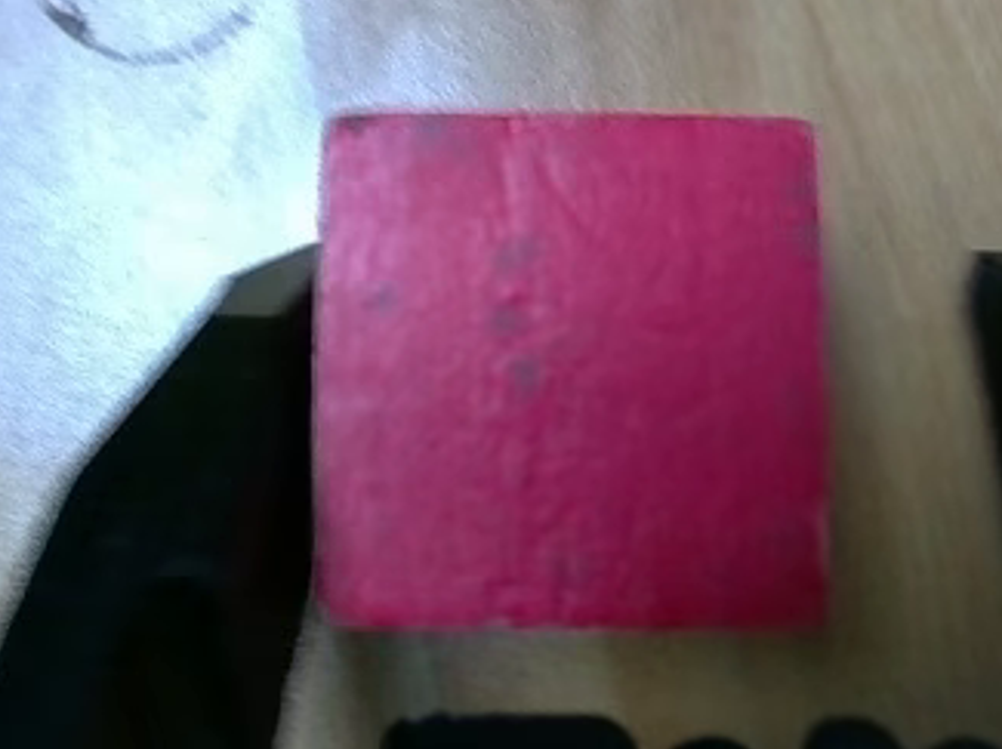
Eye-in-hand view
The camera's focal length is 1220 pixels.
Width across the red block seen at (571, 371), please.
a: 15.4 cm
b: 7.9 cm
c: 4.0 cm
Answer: c: 4.0 cm
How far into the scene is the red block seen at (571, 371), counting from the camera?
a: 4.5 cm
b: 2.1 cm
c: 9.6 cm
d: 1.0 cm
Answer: c: 9.6 cm
